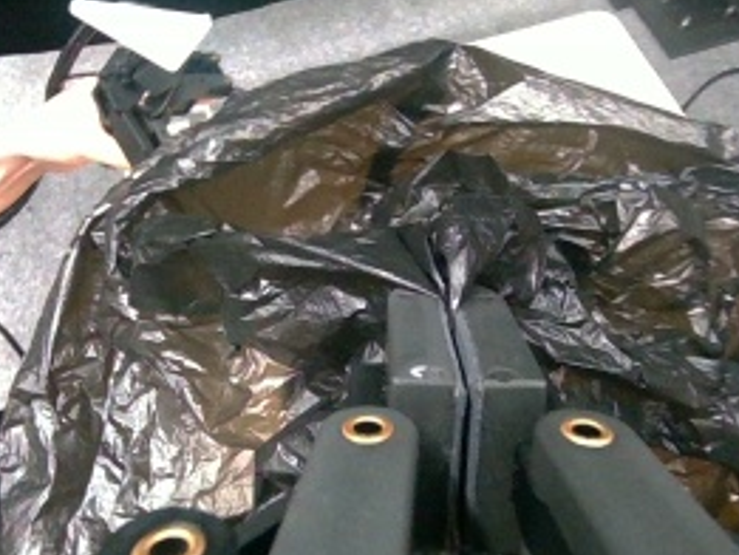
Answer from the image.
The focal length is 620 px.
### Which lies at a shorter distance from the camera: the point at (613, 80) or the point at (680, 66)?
point at (613, 80)

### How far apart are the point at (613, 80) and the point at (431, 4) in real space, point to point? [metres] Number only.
0.97

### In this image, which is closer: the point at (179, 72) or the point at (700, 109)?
point at (179, 72)

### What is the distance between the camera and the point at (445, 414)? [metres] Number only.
0.08

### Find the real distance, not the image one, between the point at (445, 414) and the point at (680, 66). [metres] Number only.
1.76

